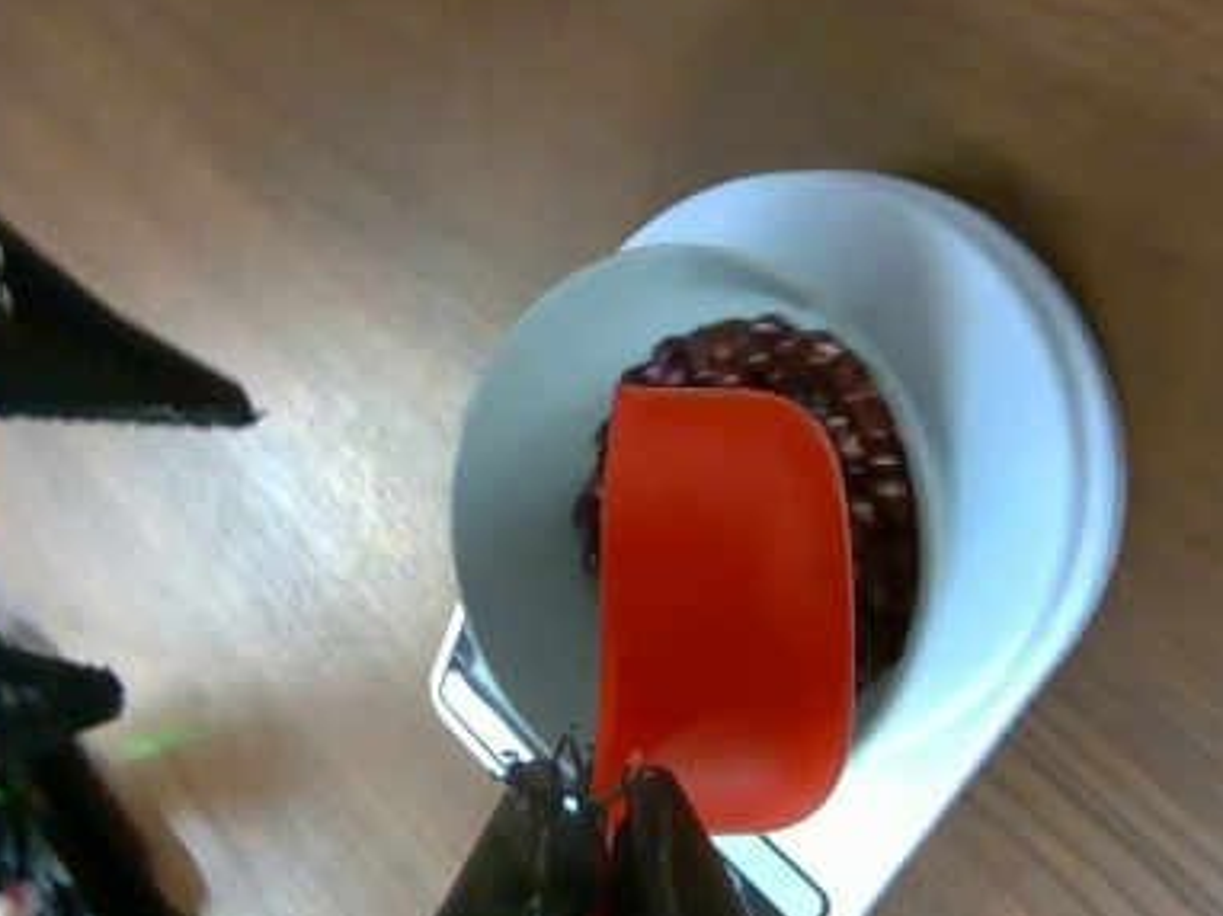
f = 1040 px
**Question:** Swinging the camera right or left would put the scale seen at (x=917, y=273) farther from the centre of view. Which is it?
**Answer:** left

**Question:** Tapping the scale seen at (x=917, y=273) on its left edge sends it which way, toward the centre or away from the centre of the image?
**Answer:** away from the centre

